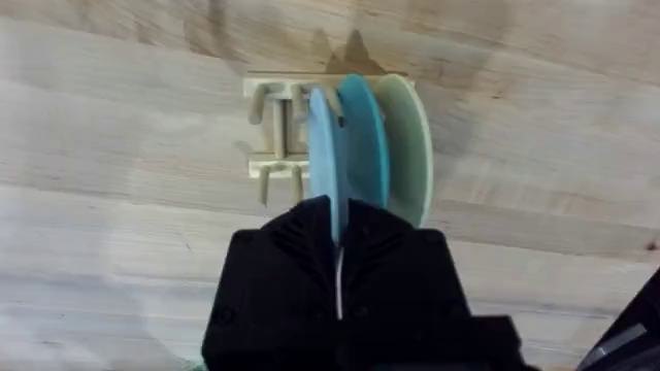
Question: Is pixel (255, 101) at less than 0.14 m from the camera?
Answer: No

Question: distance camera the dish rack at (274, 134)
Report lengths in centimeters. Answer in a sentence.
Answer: The range from the camera to the dish rack at (274, 134) is 30.2 cm.

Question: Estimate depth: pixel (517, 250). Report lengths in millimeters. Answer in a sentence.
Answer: The estimated depth of pixel (517, 250) from the camera is 397 mm.

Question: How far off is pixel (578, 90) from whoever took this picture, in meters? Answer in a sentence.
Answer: Relative to the camera, pixel (578, 90) sits at a depth of 0.312 m.

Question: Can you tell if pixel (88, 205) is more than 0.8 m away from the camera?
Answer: No

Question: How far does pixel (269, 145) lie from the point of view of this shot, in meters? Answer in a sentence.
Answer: The distance between the lens and pixel (269, 145) is 0.312 m.

